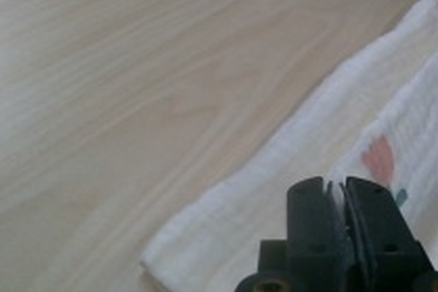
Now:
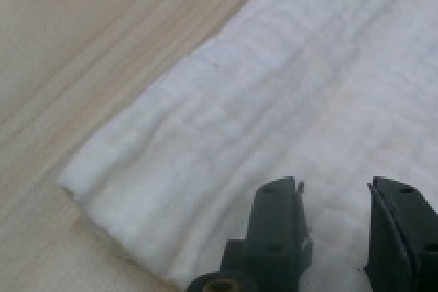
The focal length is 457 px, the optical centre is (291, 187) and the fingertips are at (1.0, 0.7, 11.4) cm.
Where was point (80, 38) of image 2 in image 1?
[158, 172]
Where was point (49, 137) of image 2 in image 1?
[139, 238]
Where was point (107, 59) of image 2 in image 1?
[176, 185]
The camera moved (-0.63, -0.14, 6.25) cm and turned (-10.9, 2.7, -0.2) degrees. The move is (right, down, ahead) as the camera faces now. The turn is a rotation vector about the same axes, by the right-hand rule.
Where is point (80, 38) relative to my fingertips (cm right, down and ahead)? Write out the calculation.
Match in image 1: (158, 172)
Lens distortion: small
With the camera's turn undone = (158, 172) rotated by (10.9, -2.7, 0.2) degrees = (131, 82)
Shift in x = 131 - 80 = 51 px
Pixels from centre = 131 - 291 = -160 px
Depth = (focal length * move right - pixels from centre * move ahead) / shift = (457 * (-0.63) - (-160) * 6.25) / 51 = (-287.91 - (-1000)) / 51 = 712.09 / 51 = 14.0 cm
Right of the camera = (x - centre x) * depth / focal length = (80 - 291) * 14.0 / 457 = -6.5 cm
Down from the camera = (y - centre y) * depth / focal length = (38 - 187) * 14.0 / 457 = -4.6 cm
From the fingertips = (right, down, depth) - fingertips = (-6.5, -4.6, 14.0) - (1.0, 0.7, 11.4) = (-7.5, -5.3, 2.6) cm
Between the fingers? no
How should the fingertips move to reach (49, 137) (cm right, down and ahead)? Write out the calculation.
Match in image 1: (139, 238)
Lens distortion: small
With the camera's turn undone = (139, 238) rotated by (10.9, -2.7, 0.2) degrees = (115, 150)
Shift in x = 115 - 49 = 66 px
Pixels from centre = 115 - 291 = -176 px
Depth = (focal length * move right - pixels from centre * move ahead) / shift = (457 * (-0.63) - (-176) * 6.25) / 66 = (-287.91 - (-1100)) / 66 = 812.09 / 66 = 12.3 cm
Right of the camera = (x - centre x) * depth / focal length = (49 - 291) * 12.3 / 457 = -6.5 cm
Down from the camera = (y - centre y) * depth / focal length = (137 - 187) * 12.3 / 457 = -1.3 cm
From the fingertips = (right, down, depth) - fingertips = (-6.5, -1.3, 12.3) - (1.0, 0.7, 11.4) = (-7.5, -2.0, 0.9) cm
Between the fingers? no
